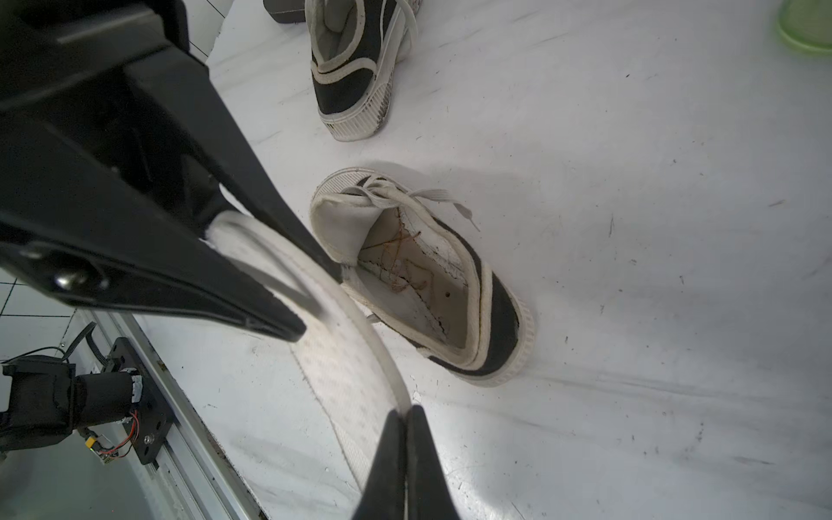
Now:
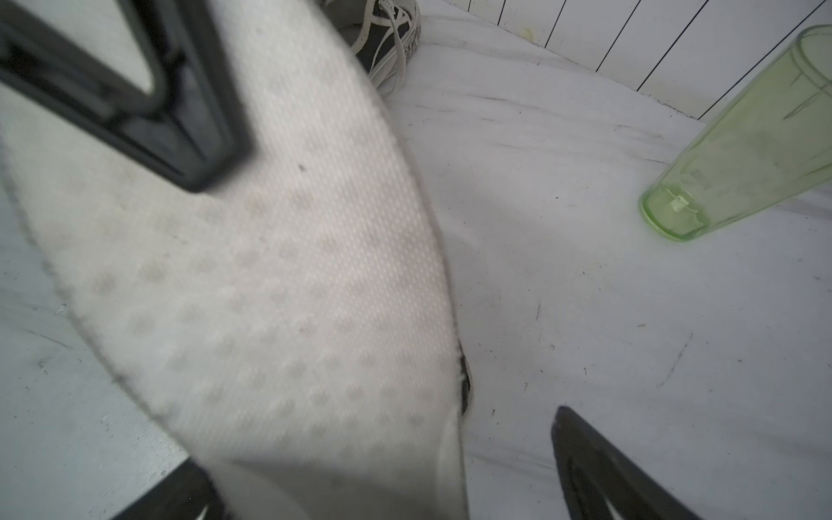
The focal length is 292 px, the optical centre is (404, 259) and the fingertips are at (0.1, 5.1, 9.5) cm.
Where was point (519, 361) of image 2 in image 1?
[591, 285]
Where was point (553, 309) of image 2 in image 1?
[631, 218]
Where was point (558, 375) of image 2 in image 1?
[644, 291]
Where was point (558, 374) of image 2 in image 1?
[644, 289]
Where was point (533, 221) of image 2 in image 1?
[596, 121]
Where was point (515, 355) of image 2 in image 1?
[585, 280]
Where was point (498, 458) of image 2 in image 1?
[577, 380]
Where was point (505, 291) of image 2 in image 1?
[566, 216]
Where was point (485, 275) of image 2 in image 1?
[540, 205]
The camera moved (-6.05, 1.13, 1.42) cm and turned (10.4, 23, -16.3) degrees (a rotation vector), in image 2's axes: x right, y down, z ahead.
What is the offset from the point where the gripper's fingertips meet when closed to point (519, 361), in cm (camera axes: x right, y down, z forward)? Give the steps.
Same point in image 1: (591, 285)
Lens distortion: small
With the camera's turn undone = (591, 285) rotated by (-10.4, -23, 16.3) degrees = (439, 363)
Shift in x = 439 − 519 = -80 px
Pixels from centre = 439 − 404 = 35 px
Depth = (focal length × move right − pixels from centre × move ahead) ÷ shift = (292 × (-6.05) − 35 × 1.42) ÷ (-80) = (-1766.6 − 49.7) ÷ (-80) = -1816.3 ÷ (-80) = 22.7 cm
Right of the camera ≈ 9.0 cm
Down from the camera ≈ 7.4 cm
From the fingertips = (right, down, depth) − fingertips = (9.0, 7.4, 22.7) − (0.1, 5.1, 9.5) = (8.9, 2.3, 13.2) cm
Would the fingertips close on that exact spot? no
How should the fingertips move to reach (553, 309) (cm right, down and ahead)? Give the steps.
Same point in image 1: (631, 218)
Lens distortion: small
With the camera's turn undone = (631, 218) rotated by (-10.4, -23, 16.3) degrees = (478, 313)
Shift in x = 478 − 553 = -75 px
Pixels from centre = 478 − 404 = 74 px
Depth = (focal length × move right − pixels from centre × move ahead) ÷ shift = (292 × (-6.05) − 74 × 1.42) ÷ (-75) = (-1766.6 − 105.08) ÷ (-75) = -1871.68 ÷ (-75) = 25.0 cm
Right of the camera ≈ 12.8 cm
Down from the camera ≈ 4.0 cm
From the fingertips = (right, down, depth) − fingertips = (12.8, 4.0, 25.0) − (0.1, 5.1, 9.5) = (12.7, -1.1, 15.5) cm
Would the fingertips close on that exact spot? no
